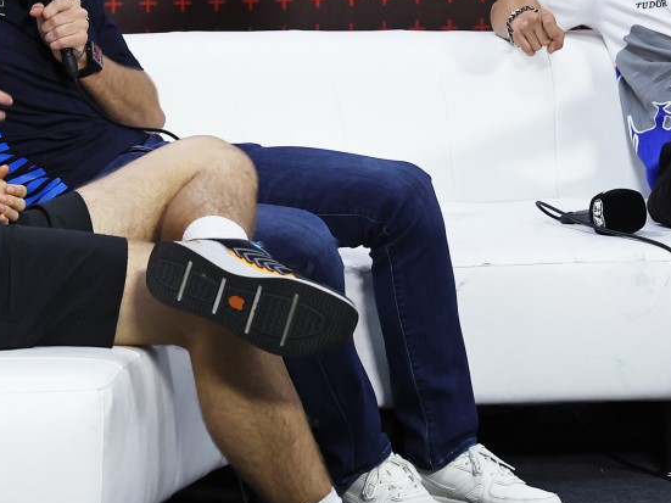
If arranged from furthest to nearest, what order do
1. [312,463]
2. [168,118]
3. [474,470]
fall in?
1. [168,118]
2. [474,470]
3. [312,463]

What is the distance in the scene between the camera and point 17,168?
9.90 ft

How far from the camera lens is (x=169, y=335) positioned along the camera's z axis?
2446 millimetres

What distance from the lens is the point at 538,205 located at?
3.48m

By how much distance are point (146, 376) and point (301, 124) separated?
125cm

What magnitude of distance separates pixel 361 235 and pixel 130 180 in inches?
16.5

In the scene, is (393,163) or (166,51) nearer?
(393,163)

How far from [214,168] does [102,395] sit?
1.98ft

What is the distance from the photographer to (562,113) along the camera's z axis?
3674 mm

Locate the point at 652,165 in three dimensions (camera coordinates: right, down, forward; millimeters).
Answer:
(598, -164, 3521)

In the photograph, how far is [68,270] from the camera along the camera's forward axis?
2.41 m

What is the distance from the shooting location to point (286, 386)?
245 centimetres

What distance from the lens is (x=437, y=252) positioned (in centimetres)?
298

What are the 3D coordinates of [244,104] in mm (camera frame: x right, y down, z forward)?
(-177, -286, 3594)

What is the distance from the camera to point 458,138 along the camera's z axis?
3.64m

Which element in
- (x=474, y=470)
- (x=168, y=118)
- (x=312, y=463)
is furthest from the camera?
(x=168, y=118)

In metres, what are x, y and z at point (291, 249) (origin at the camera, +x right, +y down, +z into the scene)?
(-0.07, 0.00, 2.76)

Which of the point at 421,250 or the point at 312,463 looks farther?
the point at 421,250

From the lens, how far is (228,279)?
2.33m

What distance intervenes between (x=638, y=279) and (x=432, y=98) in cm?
71

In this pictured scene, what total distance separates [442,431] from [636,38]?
39.5 inches

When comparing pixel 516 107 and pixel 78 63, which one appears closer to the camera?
pixel 78 63

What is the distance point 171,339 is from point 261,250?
0.55ft
